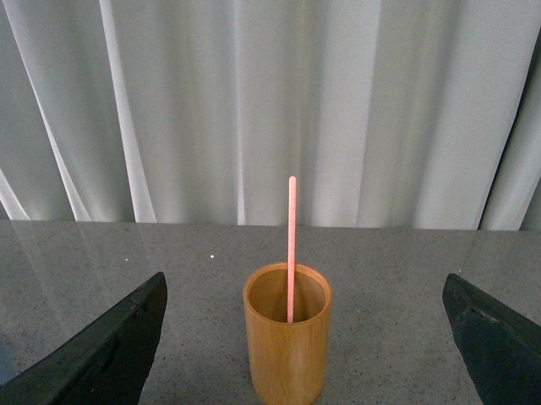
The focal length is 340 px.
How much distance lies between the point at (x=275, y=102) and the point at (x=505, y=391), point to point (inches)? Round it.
20 in
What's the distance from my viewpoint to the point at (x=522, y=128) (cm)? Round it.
54 cm
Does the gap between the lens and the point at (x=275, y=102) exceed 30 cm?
yep
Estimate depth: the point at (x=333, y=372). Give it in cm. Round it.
38 cm
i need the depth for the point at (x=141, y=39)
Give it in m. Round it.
0.48 m
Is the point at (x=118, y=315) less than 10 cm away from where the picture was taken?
yep
